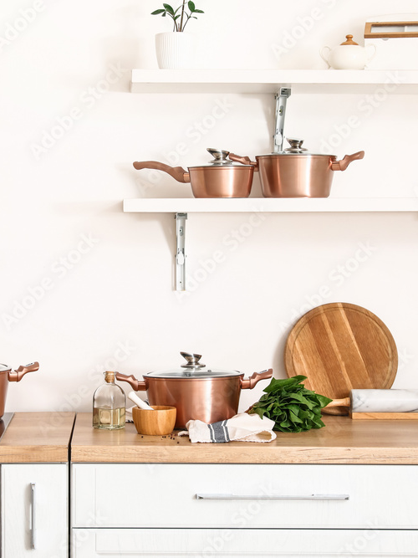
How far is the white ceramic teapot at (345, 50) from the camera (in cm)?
204.5
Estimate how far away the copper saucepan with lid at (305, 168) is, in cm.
200.6
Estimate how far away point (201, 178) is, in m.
2.018
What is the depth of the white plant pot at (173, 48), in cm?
203.5
